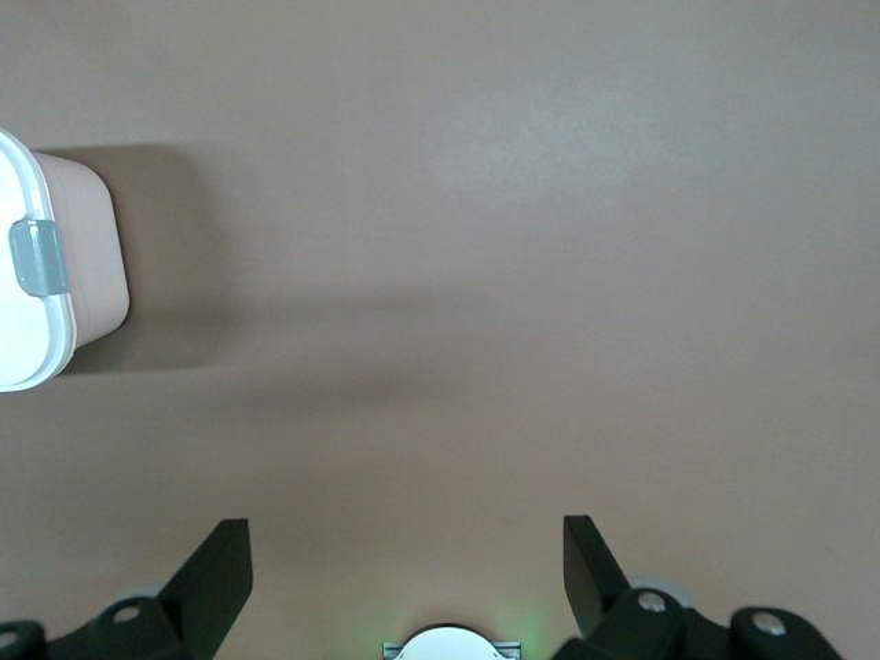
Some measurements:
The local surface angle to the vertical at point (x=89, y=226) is 11 degrees.
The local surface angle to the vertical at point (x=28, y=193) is 55 degrees.
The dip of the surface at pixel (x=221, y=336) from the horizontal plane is 0 degrees.
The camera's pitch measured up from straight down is 13 degrees.
